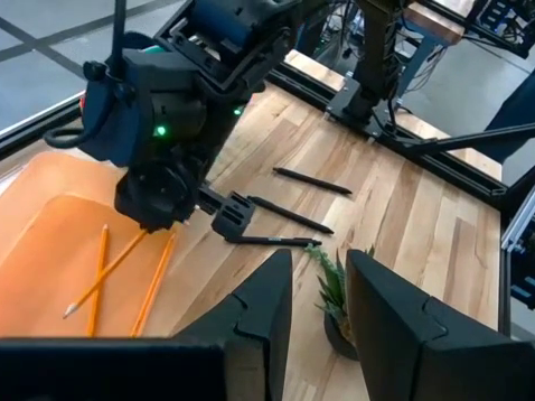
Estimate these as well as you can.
In a left-right flipped copy of this image, is the gripper to the left or right of the pencil near 73,307?
left

Should a stitched panorama frame go on the left or right edge to reveal more space on the side of the gripper opposite the pencil near 73,307?
right

